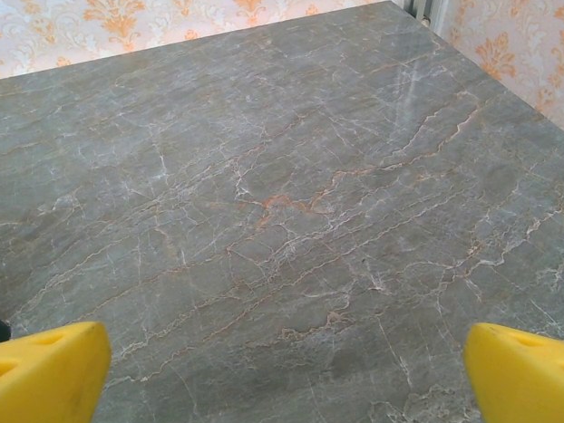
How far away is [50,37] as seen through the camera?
1.195 feet

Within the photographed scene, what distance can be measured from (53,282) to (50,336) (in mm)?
137

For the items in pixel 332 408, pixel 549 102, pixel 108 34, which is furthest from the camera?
pixel 108 34

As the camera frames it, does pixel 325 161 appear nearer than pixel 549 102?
Yes

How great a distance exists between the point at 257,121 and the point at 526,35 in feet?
0.84

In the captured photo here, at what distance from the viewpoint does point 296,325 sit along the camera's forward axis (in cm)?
16.9

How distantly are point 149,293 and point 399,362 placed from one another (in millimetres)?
128

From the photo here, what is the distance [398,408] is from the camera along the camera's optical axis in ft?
0.47

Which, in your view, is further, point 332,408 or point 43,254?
point 43,254

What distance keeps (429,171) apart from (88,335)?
0.675 ft

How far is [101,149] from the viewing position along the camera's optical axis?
0.893 feet

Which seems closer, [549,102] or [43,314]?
[43,314]

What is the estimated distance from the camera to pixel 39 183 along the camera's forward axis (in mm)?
253

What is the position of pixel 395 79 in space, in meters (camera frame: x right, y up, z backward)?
(0.097, 0.113, -0.298)

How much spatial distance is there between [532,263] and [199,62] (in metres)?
0.32

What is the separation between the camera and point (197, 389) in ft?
0.51

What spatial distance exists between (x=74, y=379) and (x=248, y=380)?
0.290ft

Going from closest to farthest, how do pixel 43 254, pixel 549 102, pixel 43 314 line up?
1. pixel 43 314
2. pixel 43 254
3. pixel 549 102

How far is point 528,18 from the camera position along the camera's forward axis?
30.6cm

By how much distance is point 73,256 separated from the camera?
20.8 cm

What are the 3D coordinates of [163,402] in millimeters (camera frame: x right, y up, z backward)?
(-51, -82, -153)

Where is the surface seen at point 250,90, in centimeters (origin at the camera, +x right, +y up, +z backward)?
(-2.7, 10.6, -30.7)

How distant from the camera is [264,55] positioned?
13.63 inches
